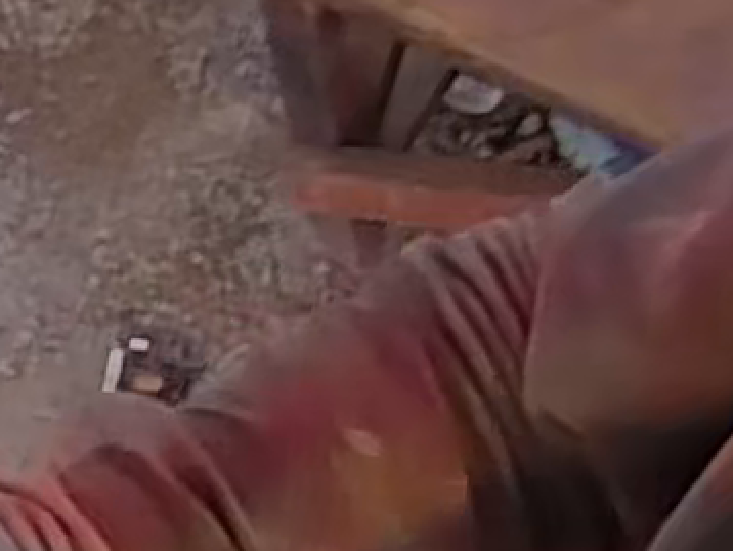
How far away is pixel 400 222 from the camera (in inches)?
49.96

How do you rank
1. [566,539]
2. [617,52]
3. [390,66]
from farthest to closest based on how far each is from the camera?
1. [390,66]
2. [617,52]
3. [566,539]

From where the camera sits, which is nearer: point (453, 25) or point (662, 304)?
point (662, 304)

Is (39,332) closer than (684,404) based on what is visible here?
No

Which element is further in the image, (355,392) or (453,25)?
(453,25)

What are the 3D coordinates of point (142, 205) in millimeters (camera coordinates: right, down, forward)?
(-225, -70, 1562)

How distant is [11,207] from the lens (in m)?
1.557

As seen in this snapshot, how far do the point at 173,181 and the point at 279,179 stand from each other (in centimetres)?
11.4

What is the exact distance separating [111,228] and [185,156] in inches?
4.07

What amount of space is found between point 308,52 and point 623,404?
35.11 inches

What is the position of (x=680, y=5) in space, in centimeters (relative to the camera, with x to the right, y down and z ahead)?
(20.6, -17.8, 104.3)

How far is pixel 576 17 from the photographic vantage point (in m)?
1.051

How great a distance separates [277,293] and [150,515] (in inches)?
45.36

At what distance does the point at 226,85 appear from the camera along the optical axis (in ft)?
5.178

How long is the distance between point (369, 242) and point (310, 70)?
148mm

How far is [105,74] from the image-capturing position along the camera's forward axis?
1.594 metres

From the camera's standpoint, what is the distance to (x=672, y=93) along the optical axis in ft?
3.375

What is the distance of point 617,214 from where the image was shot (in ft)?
1.339

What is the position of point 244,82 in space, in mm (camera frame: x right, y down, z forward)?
(-123, -194, 1578)

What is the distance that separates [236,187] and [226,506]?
1.181 metres

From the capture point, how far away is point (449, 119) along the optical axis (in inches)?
60.32

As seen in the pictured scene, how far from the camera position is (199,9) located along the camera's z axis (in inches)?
63.01

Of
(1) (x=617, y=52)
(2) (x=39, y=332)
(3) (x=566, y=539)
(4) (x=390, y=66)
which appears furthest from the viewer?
(2) (x=39, y=332)
